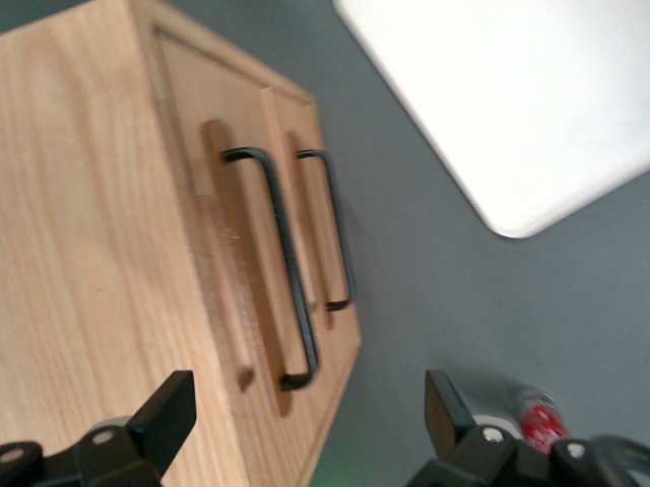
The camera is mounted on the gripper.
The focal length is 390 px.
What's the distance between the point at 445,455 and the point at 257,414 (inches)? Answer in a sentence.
The point at 257,414 lies at a distance from the point at 445,455 of about 6.2in.

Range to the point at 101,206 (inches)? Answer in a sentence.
The range from the camera to the point at 101,206 is 8.4in.

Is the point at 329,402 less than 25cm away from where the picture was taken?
nope

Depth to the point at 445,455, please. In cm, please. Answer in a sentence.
The point at 445,455 appears at a camera distance of 10.9cm.

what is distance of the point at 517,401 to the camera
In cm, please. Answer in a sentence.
The point at 517,401 sits 51.0cm from the camera.

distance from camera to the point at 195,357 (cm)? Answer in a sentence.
The point at 195,357 has a depth from the camera of 21.4cm.

